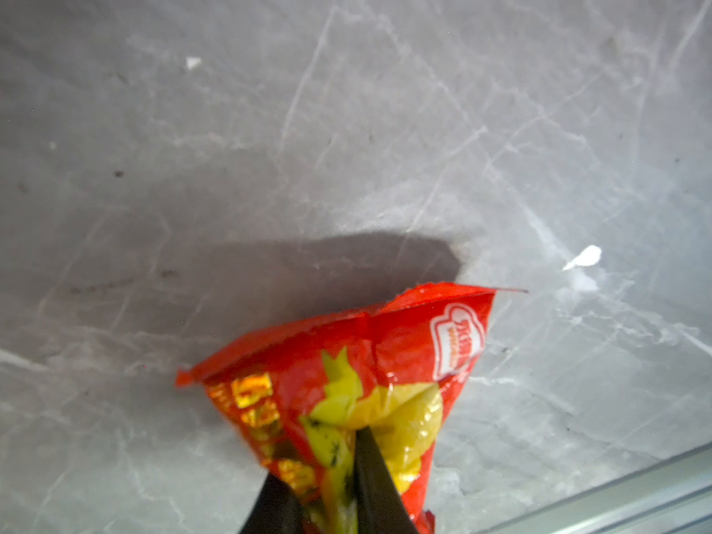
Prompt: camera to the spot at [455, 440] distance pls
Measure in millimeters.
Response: 125

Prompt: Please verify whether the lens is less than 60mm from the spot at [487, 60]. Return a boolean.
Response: false

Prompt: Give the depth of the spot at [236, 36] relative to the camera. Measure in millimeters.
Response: 63

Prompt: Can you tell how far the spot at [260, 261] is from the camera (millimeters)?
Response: 81

